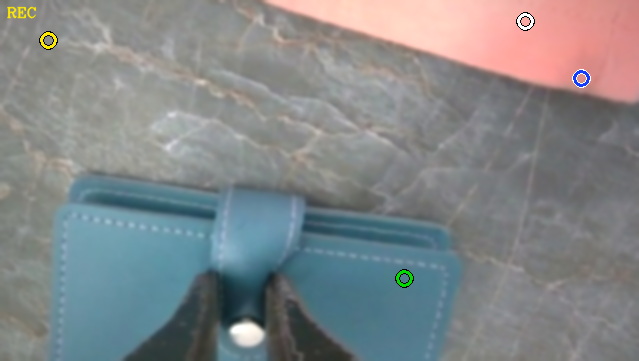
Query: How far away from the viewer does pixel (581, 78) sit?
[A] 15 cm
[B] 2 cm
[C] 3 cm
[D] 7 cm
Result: A
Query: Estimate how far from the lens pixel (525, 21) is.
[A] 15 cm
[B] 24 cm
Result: A
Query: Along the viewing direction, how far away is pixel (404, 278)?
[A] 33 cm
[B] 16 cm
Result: B
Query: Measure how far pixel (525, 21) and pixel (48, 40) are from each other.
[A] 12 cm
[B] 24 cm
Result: A
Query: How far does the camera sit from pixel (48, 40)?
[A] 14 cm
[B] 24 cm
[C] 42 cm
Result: A
